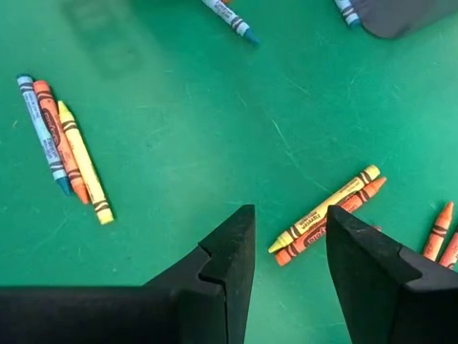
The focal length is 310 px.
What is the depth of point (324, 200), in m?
0.216
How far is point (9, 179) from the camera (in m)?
0.216
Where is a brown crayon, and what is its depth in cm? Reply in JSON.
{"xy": [444, 220], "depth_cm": 20.9}
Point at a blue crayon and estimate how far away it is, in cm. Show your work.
Position in the image: (24, 79)
Opposite edges: (22, 75), (66, 194)
Size in pixels = √((66 − 22)² + (194 − 75)²) = 127 px
Real size ≈ 9.0 cm
Depth = focal length × real size ÷ size in pixels = 310 × 9.0 ÷ 127 = 22.0 cm
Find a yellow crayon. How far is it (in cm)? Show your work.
Position in the image: (66, 118)
Opposite edges: (59, 101), (107, 222)
Size in pixels = √((107 − 59)² + (222 − 101)²) = 130 px
Real size ≈ 9.2 cm
Depth = focal length × real size ÷ size in pixels = 310 × 9.2 ÷ 130 = 21.9 cm
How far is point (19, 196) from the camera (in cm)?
21.6
